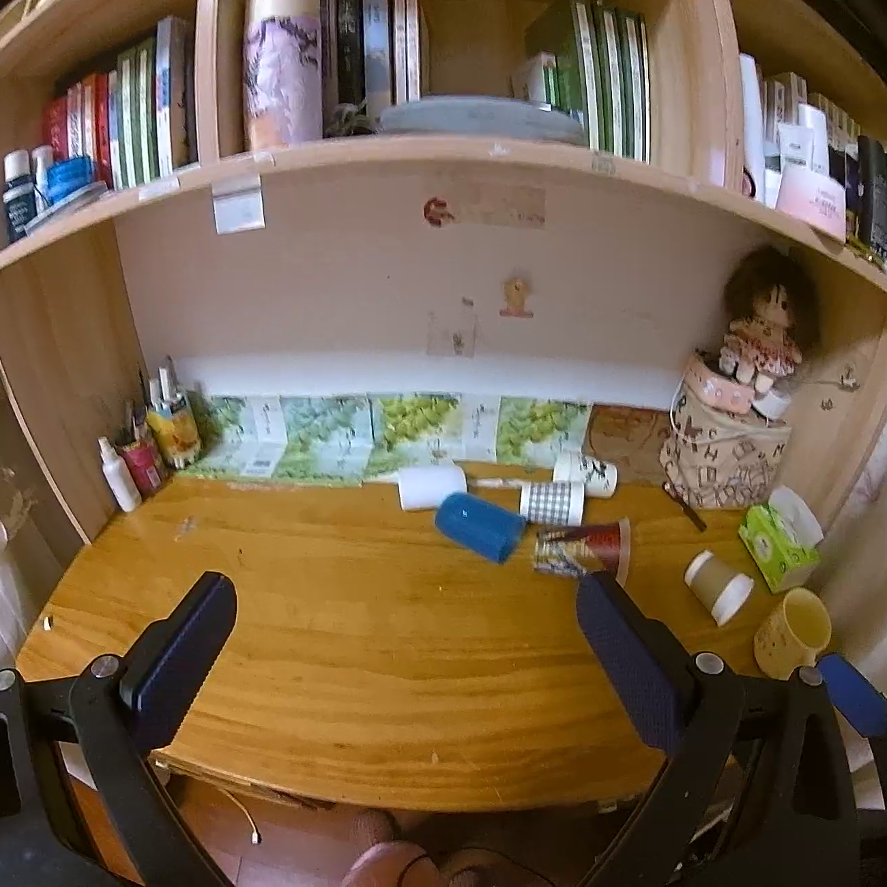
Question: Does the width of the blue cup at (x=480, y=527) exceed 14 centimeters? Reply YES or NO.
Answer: NO

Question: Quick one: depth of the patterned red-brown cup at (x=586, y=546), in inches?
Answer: 17.3 inches from the camera.

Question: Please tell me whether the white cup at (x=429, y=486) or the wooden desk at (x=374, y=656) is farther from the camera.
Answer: I'd go with the white cup.

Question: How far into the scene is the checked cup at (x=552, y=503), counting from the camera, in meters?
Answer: The depth is 0.522 meters.

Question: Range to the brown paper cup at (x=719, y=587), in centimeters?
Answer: 37.9 centimeters from the camera.

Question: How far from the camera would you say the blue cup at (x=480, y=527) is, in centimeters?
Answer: That's 50.0 centimeters.

